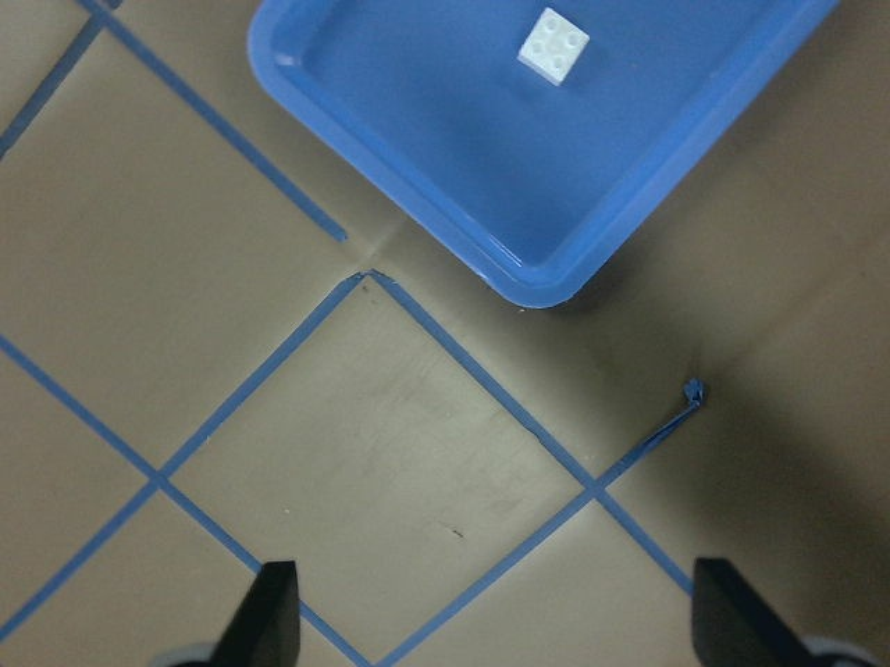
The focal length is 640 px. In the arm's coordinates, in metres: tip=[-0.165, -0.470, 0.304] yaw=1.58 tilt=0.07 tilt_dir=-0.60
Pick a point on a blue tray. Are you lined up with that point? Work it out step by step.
Blue tray: pixel (530, 174)
Going straight down, the gripper lands at: (486, 341)
Gap right in the picture ≈ 0.032 m
Gap up in the picture ≈ 0.117 m
Picture right, in the arm's axes = (cos(yaw), sin(yaw)) = (cos(1.58), sin(1.58)) = (-0.009, 1.000)
Picture up, in the arm's axes = (-sin(yaw), cos(yaw)) = (-1.000, -0.009)
Move = gap right × picture right + gap up × picture up = 0.032 × (-0.009, 1.000) + 0.117 × (-1.000, -0.009) = (-0.117, 0.031) m
New position = tip + move = (-0.165, -0.470) + (-0.117, 0.031) = (-0.282, -0.439) m
Length of the move = √((-0.117)² + 0.031²) = 0.121 m
Lined up (within 0.02 m)? 0.121 ≥ 0.02, so no
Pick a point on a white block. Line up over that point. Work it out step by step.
White block: pixel (554, 45)
Going straight down, the gripper lands at: (486, 341)
Gap right in the picture ≈ 0.045 m
Gap up in the picture ≈ 0.194 m
Picture right, in the arm's axes = (cos(yaw), sin(yaw)) = (cos(1.58), sin(1.58)) = (-0.009, 1.000)
Picture up, in the arm's axes = (-sin(yaw), cos(yaw)) = (-1.000, -0.009)
Move = gap right × picture right + gap up × picture up = 0.045 × (-0.009, 1.000) + 0.194 × (-1.000, -0.009) = (-0.194, 0.043) m
New position = tip + move = (-0.165, -0.470) + (-0.194, 0.043) = (-0.359, -0.427) m
Length of the move = √((-0.194)² + 0.043²) = 0.199 m
Lined up before the move (within 0.02 m)? 0.199 ≥ 0.02, so no
